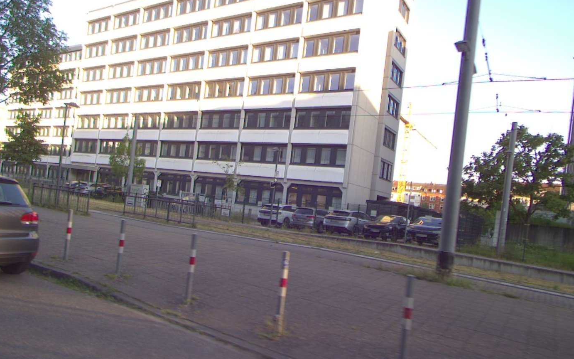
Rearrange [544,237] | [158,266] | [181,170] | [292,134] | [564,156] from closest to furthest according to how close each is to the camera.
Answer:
[158,266] → [564,156] → [544,237] → [292,134] → [181,170]

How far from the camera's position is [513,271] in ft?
50.4

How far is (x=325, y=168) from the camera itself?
117ft

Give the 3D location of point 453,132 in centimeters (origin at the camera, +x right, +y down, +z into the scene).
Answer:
(355, -95, 887)

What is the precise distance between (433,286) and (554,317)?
204cm

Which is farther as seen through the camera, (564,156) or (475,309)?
(564,156)

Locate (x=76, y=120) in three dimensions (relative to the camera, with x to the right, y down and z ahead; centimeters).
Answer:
(-2941, -789, 5767)

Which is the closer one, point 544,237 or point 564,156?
point 564,156

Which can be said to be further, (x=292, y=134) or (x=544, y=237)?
(x=292, y=134)

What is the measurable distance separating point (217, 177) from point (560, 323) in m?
38.4

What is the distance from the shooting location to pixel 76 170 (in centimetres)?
5764

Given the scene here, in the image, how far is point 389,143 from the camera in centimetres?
4241

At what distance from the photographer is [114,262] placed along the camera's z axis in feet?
23.8

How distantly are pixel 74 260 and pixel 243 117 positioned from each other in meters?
35.0

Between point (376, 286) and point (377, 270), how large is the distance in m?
1.61

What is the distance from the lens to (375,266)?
962cm

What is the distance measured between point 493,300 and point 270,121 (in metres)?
34.0

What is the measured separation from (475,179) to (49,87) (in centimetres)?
2331

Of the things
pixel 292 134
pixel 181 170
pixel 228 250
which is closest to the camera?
pixel 228 250

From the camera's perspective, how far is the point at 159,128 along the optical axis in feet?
159

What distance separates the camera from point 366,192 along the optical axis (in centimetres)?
3780

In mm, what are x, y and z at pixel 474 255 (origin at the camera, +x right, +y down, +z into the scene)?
(8103, 3173, 17635)

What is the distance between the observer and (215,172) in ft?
139
